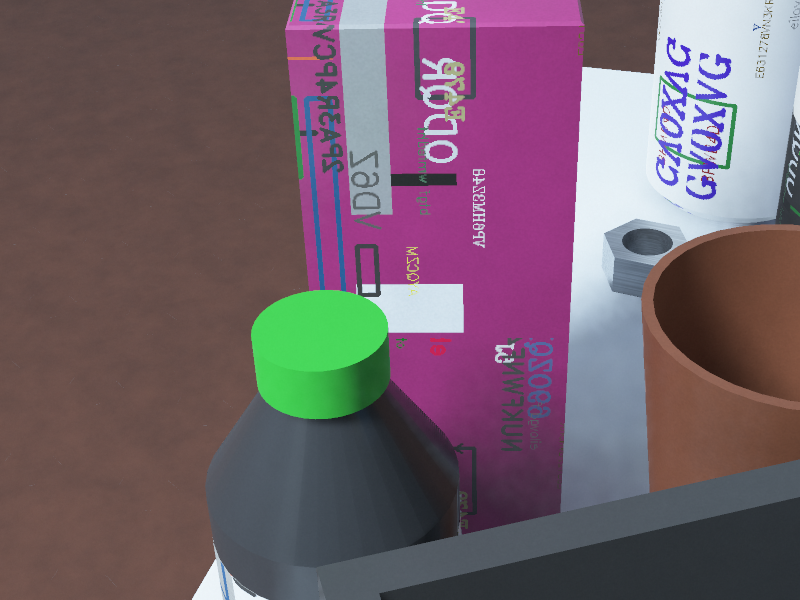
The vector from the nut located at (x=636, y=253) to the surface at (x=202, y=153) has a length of 67.7 inches.
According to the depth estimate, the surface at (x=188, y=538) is 57.3 inches from the camera.
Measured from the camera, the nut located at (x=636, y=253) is 21.5 inches away.
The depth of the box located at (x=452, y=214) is 12.8 inches.
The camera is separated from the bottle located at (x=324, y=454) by 11.1 inches.
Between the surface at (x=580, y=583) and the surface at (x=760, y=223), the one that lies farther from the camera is the surface at (x=760, y=223).
